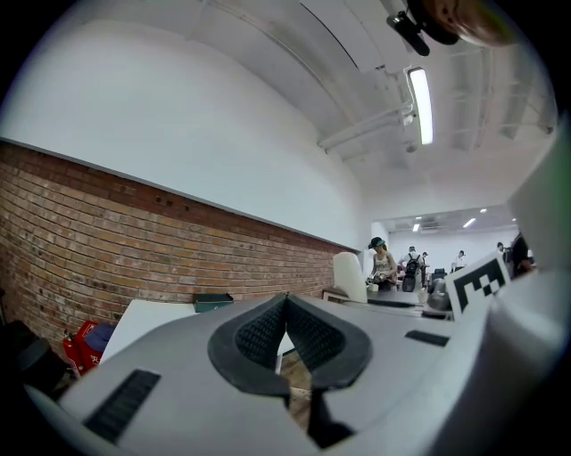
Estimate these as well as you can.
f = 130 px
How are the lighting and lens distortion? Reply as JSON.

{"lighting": "bright indoor", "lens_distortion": "strong fisheye"}

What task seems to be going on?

No clear task is visible; the gripper is just held out in a large room with people in the background.

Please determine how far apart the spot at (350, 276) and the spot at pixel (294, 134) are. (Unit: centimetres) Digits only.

179

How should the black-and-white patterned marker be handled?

Hold it by its edges and keep the pattern clean, flat and uncovered.

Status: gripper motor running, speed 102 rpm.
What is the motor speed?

102 rpm

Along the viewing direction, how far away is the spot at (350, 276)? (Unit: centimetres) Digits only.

17

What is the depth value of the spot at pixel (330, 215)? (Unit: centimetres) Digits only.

183

